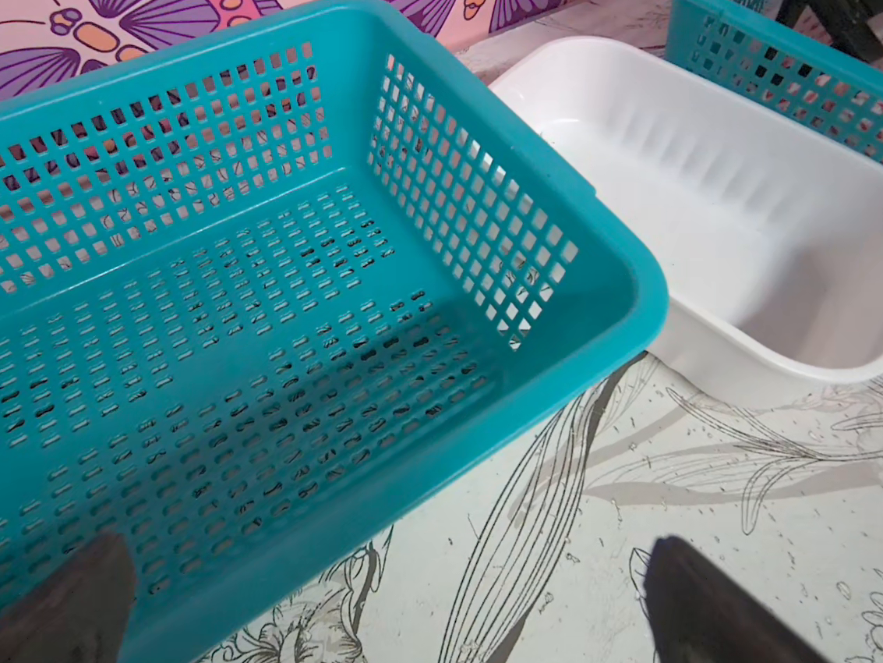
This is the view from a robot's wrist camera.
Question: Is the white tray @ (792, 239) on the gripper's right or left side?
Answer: Right!

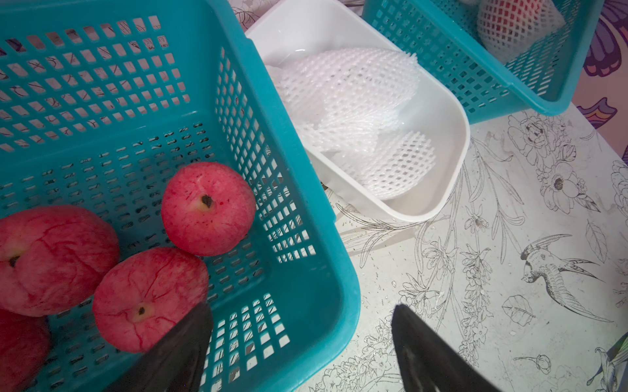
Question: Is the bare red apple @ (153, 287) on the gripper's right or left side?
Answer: Left!

